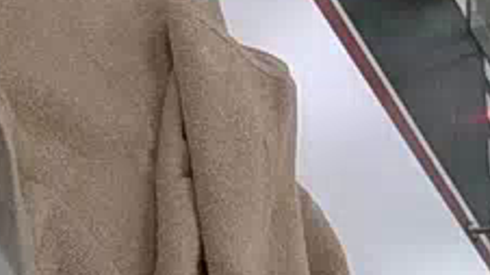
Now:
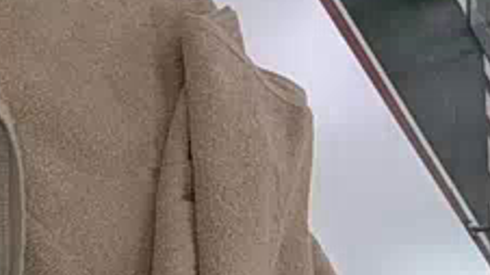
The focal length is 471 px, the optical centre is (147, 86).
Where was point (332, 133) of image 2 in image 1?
[329, 130]
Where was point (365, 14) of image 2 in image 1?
[365, 16]
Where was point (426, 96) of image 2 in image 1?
[426, 98]
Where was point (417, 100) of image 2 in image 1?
[417, 102]
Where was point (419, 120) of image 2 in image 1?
[419, 122]
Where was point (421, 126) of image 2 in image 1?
[421, 128]
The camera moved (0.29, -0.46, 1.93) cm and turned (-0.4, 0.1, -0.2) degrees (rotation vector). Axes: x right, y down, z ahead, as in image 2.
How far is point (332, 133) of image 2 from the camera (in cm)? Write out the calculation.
In image 1: (329, 130)
Lens distortion: small
Without the rotation = (329, 130) rotated by (0.4, -0.1, 0.2) degrees = (328, 127)
Parallax in y = 127 - 133 = -6 px, too small to triangulate
Depth by eye ~ 49.9 cm
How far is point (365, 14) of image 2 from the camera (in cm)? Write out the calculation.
In image 1: (365, 16)
Lens distortion: small
Without the rotation = (365, 16) rotated by (0.4, -0.1, 0.2) degrees = (364, 13)
Parallax in x = 364 - 365 = -1 px, too small to triangulate
Depth by eye ~ 332.5 cm
